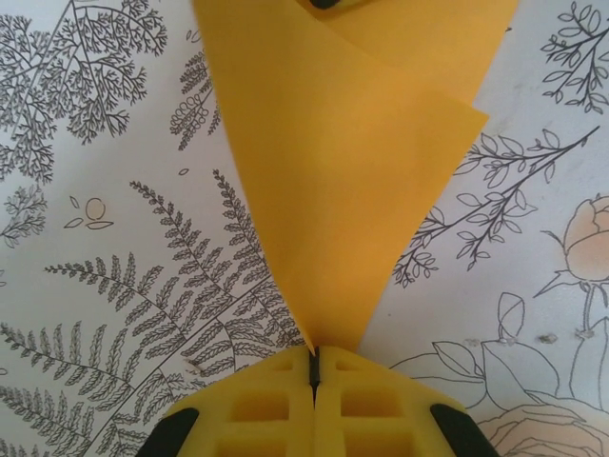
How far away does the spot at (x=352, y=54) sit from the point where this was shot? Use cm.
9.1 centimetres, roughly.
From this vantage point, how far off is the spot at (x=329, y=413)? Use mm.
Somewhere near 61 millimetres.
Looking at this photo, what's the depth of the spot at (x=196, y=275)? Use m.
Maybe 0.106 metres.
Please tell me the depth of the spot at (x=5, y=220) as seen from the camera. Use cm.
Roughly 12.6 centimetres from the viewpoint.
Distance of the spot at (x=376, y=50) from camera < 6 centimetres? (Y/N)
N.
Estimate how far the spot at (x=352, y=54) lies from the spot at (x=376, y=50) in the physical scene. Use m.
0.006 metres or so.
